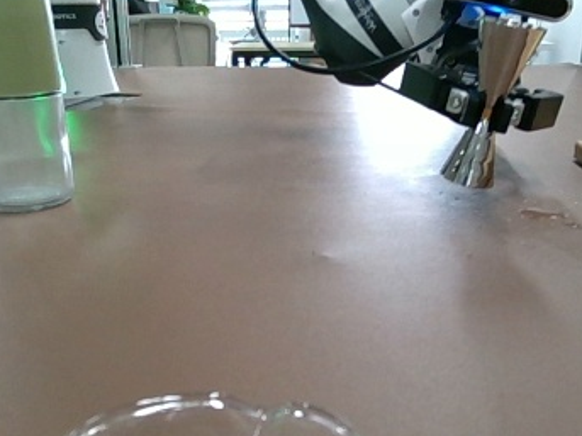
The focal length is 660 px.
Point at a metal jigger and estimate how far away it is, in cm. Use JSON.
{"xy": [506, 41], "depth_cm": 46.3}
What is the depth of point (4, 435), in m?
0.227
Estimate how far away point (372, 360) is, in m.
0.274
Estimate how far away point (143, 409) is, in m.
0.186
